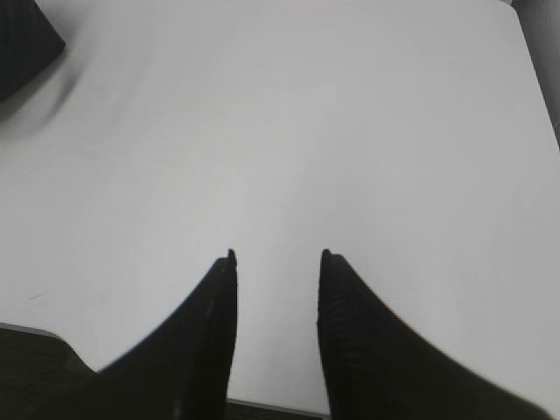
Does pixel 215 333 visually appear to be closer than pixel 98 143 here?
Yes

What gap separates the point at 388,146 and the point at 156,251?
257 mm

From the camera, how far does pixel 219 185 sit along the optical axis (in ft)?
1.37

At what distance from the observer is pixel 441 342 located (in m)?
0.34

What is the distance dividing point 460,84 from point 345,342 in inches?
19.73

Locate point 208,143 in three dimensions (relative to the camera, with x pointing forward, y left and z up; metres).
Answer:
(0.446, 0.076, 0.052)

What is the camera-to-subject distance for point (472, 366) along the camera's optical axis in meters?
0.33

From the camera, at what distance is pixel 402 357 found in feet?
0.24

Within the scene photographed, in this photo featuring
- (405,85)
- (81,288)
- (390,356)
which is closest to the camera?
(390,356)

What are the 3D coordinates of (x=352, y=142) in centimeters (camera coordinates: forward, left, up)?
(45.7, -7.5, 5.5)

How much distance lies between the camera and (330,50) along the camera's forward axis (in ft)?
1.78

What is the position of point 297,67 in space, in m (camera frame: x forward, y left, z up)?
(0.521, -0.019, 0.153)

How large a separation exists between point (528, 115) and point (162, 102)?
0.41 meters

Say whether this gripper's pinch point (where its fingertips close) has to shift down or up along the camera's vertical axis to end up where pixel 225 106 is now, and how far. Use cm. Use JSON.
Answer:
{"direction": "up", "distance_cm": 12.3}

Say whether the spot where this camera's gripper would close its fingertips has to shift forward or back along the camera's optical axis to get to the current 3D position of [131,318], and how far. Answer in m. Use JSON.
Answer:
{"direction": "forward", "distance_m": 0.217}

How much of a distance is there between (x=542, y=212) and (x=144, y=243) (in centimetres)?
37.3

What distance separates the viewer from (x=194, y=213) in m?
0.40

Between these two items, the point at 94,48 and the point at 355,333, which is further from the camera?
the point at 94,48

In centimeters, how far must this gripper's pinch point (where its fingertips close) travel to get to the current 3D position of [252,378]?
22.7

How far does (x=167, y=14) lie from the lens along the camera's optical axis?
56.7cm

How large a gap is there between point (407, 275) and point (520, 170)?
18.2cm

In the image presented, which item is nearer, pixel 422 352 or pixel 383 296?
pixel 422 352

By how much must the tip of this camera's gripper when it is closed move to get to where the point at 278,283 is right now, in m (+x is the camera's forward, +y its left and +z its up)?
(0.240, 0.002, -0.049)

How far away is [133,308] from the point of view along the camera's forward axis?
1.123 ft

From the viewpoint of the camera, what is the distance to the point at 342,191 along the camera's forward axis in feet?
1.38

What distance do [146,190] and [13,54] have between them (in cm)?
18.3

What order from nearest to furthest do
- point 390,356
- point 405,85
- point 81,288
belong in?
point 390,356, point 81,288, point 405,85
